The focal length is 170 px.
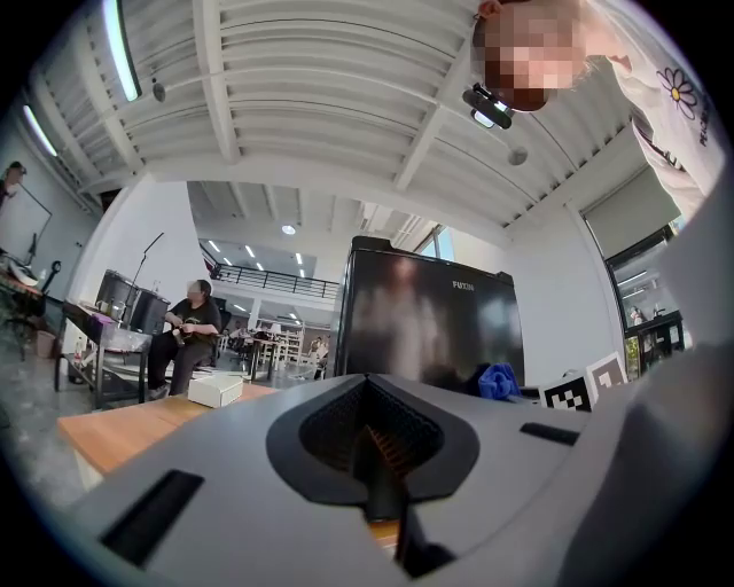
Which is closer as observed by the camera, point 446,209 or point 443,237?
point 446,209

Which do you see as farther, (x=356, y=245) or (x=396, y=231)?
(x=396, y=231)

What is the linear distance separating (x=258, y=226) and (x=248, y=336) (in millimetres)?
4160

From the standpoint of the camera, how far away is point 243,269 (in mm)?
5388

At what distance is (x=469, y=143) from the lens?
1.279 m

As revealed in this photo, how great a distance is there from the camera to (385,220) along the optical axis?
5357 millimetres

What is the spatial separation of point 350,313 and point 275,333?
363.6 centimetres

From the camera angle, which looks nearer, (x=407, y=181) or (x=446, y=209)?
(x=407, y=181)

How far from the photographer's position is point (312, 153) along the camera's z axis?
1.545 meters

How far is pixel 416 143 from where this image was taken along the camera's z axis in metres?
1.265

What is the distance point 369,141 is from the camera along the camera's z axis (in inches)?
55.83

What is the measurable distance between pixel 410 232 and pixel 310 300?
4.011 meters

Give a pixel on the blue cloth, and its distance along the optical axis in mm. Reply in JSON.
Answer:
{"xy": [499, 382], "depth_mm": 219}

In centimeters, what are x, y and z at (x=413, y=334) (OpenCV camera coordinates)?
(7.2, 6.6, 25.2)

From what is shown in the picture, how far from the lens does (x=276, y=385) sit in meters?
2.756

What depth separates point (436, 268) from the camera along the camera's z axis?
0.297 metres

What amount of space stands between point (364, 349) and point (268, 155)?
230.9 cm

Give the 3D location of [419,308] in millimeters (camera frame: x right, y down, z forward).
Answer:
(84, 30, 266)

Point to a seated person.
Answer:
[189, 334]
